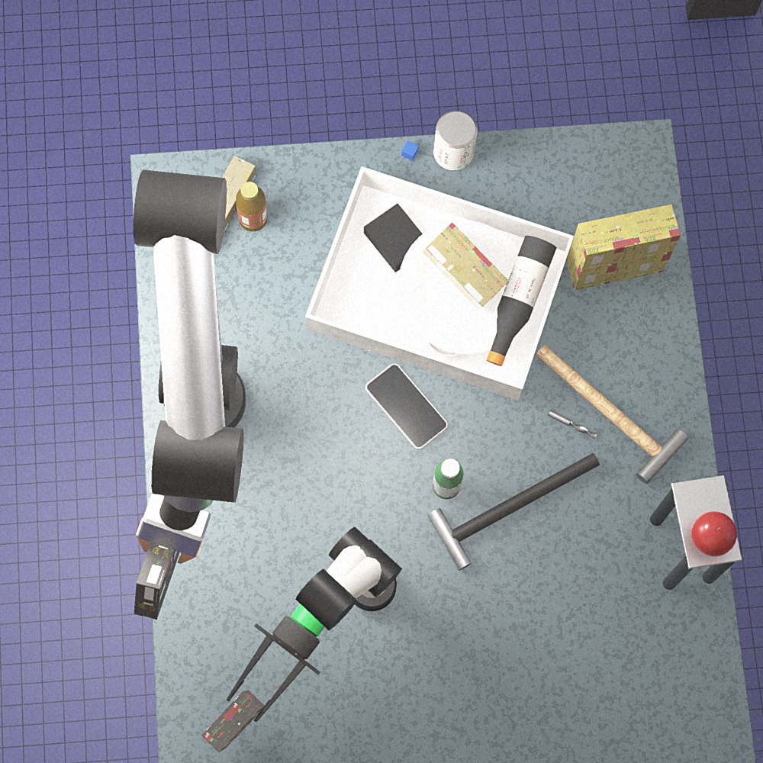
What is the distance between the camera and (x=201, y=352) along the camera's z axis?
8.843ft

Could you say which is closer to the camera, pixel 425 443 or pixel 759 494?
pixel 425 443

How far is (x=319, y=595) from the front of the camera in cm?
287.0

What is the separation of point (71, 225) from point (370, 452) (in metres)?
1.286

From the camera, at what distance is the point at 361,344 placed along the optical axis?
335.7 cm

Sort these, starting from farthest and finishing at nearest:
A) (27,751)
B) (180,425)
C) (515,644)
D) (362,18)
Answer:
(362,18) > (27,751) > (515,644) > (180,425)

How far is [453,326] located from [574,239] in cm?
26.1

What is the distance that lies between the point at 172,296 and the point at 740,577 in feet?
6.100

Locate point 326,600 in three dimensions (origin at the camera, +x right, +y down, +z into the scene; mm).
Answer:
(-84, 333, 2868)

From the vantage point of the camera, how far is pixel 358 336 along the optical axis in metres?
3.320

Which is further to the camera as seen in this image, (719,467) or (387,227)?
(719,467)

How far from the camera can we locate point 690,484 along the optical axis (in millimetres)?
3084

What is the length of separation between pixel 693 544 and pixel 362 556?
537 millimetres

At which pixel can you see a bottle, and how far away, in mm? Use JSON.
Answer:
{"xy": [520, 294], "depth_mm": 3296}

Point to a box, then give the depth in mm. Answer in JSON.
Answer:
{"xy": [622, 246], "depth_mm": 3236}

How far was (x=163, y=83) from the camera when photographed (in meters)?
4.400

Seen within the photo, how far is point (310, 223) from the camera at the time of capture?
3441mm

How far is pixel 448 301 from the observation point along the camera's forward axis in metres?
3.349

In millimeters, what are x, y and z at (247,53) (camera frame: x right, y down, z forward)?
(-314, -770, 4425)
